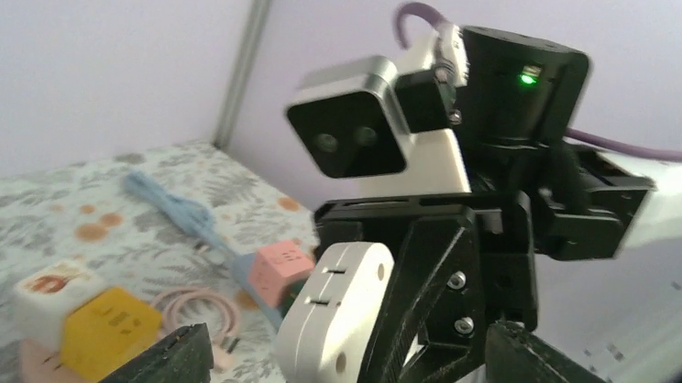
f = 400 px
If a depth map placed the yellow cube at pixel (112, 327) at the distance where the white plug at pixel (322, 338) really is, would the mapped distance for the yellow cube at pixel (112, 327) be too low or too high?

too low

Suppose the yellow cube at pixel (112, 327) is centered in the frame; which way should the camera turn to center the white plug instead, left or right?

right

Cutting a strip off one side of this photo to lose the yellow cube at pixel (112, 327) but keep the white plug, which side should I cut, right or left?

left

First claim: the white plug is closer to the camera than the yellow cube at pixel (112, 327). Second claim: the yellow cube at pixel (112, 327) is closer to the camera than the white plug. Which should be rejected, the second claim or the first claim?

the second claim

